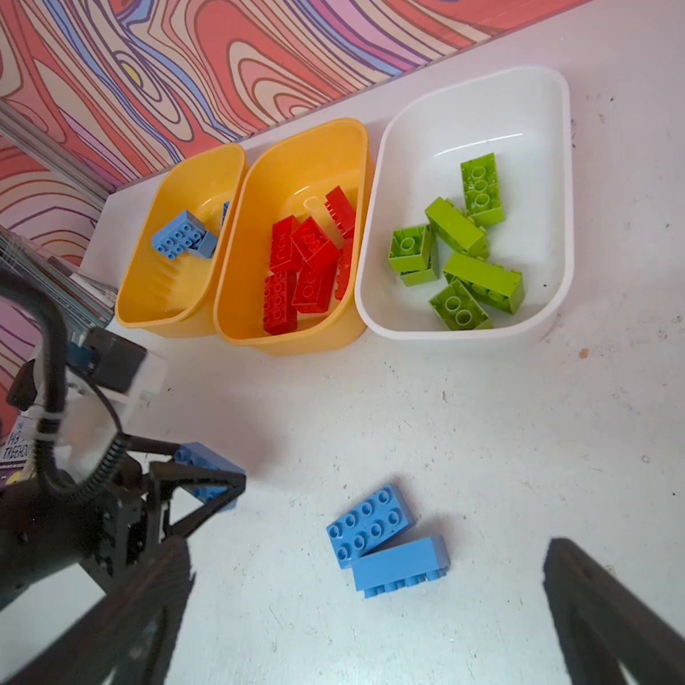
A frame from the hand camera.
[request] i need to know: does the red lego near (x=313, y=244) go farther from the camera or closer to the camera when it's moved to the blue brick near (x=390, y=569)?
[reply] Closer.
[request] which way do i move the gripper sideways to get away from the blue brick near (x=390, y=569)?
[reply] Left.
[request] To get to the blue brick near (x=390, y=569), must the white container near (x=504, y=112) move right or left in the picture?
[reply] Left.
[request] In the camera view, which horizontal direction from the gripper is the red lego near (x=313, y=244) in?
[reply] Left.
